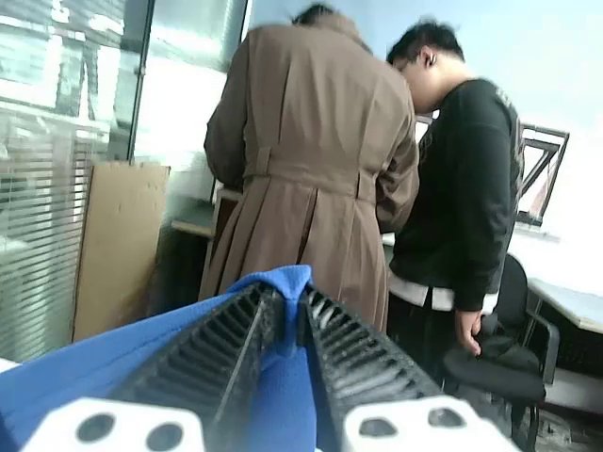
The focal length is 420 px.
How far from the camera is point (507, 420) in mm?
2079

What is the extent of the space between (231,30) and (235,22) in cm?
4.7

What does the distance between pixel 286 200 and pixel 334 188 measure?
108 millimetres

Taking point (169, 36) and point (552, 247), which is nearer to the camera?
point (169, 36)

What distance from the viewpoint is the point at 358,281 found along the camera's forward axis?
0.954 metres

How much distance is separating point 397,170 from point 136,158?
101.6 cm

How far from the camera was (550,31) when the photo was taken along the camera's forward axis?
7.777 ft

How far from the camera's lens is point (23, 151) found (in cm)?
109.6

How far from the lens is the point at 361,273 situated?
3.138 ft

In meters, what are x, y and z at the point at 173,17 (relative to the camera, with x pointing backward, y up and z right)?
(-1.560, 0.765, -0.502)

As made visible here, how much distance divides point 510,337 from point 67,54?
2.160 meters

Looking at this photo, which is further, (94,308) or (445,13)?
(445,13)

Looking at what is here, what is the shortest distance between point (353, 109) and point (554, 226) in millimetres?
2093

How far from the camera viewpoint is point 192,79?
5.878ft

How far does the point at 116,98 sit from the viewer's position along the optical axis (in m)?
1.375

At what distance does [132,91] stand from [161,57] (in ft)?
0.674

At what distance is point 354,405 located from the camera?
83 millimetres

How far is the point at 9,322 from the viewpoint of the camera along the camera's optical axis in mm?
1182

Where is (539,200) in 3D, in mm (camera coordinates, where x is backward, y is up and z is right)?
(-2479, 153, 1326)

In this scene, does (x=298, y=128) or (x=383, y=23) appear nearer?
(x=298, y=128)

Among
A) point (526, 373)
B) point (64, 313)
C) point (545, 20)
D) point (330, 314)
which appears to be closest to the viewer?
point (330, 314)

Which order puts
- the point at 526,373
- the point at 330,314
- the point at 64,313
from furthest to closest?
the point at 526,373, the point at 64,313, the point at 330,314

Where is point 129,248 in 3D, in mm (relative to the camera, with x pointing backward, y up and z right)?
(-1681, -86, -716)
